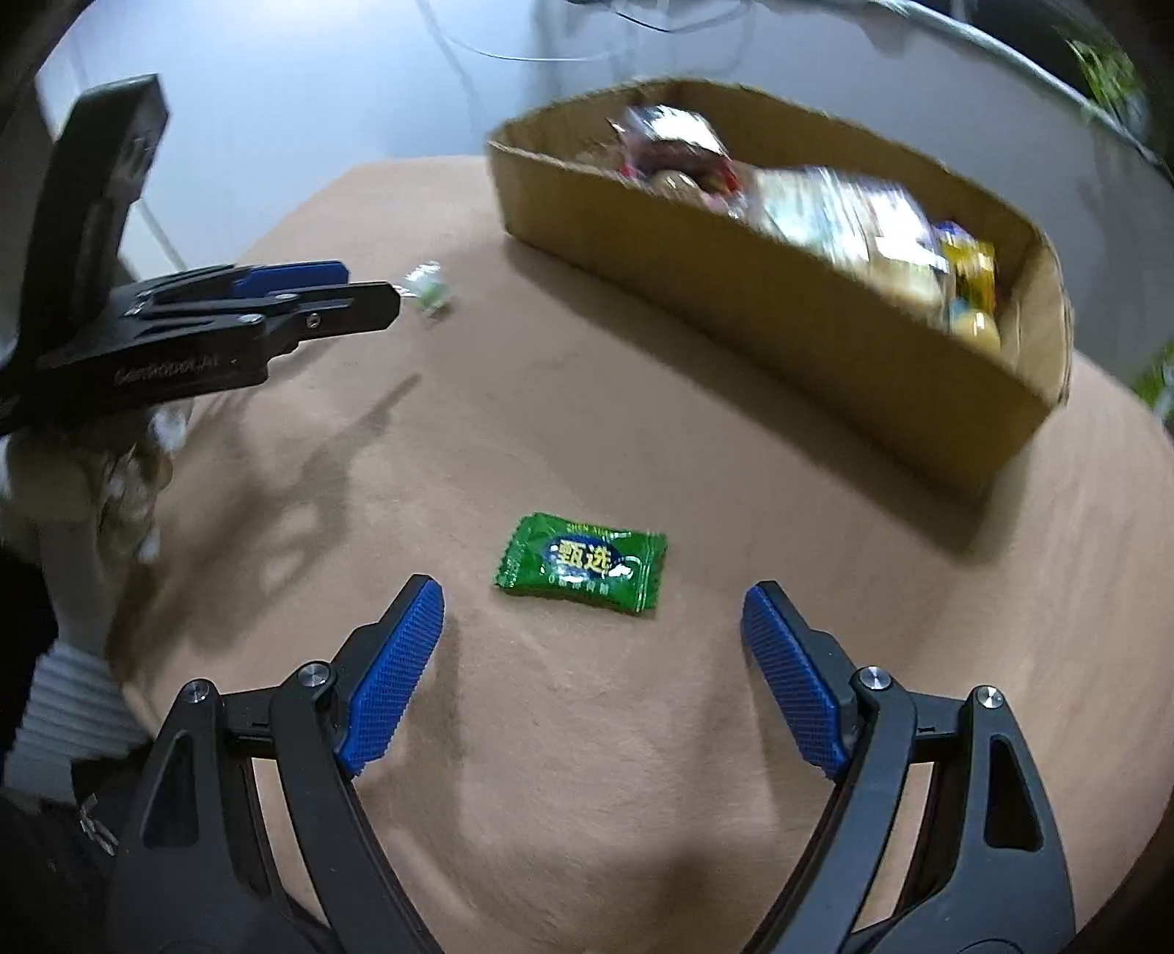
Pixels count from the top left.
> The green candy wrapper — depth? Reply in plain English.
Estimated at 0.127 meters.
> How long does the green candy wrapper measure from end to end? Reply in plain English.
0.047 meters end to end.
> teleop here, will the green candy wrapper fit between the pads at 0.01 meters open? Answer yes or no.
No.
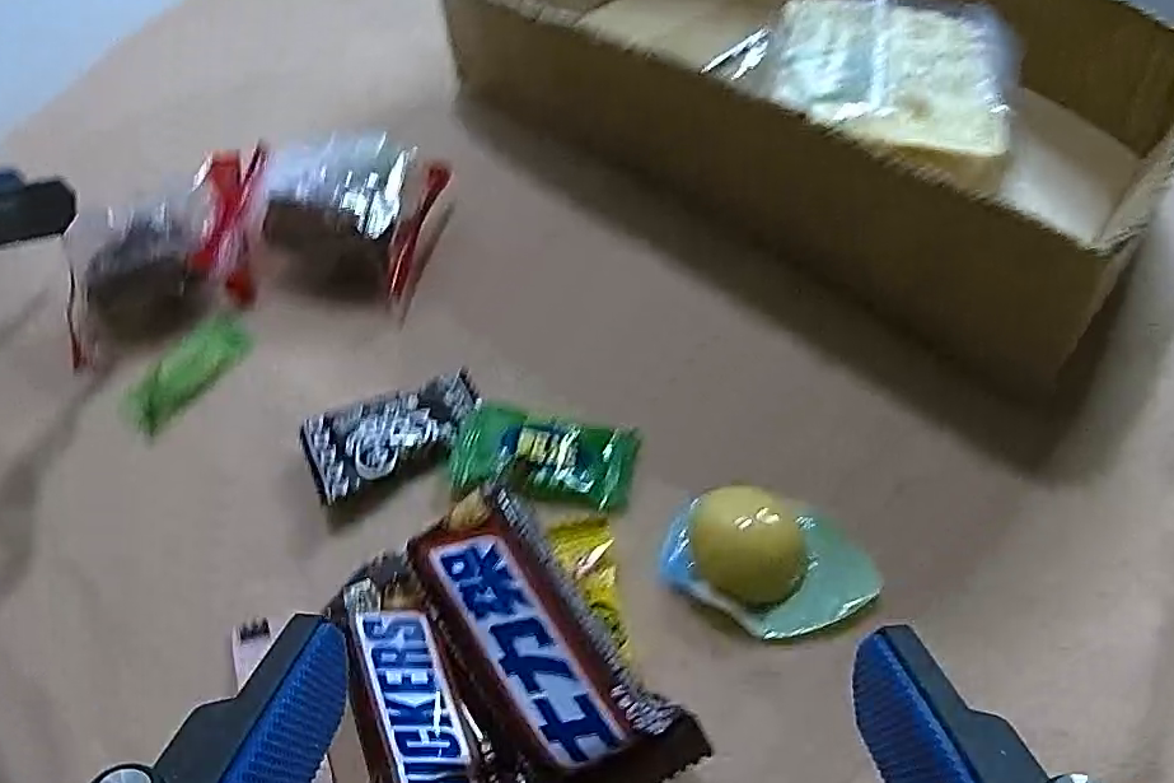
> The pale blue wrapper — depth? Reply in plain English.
Estimated at 0.173 meters.
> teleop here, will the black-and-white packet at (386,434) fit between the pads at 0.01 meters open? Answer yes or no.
No.
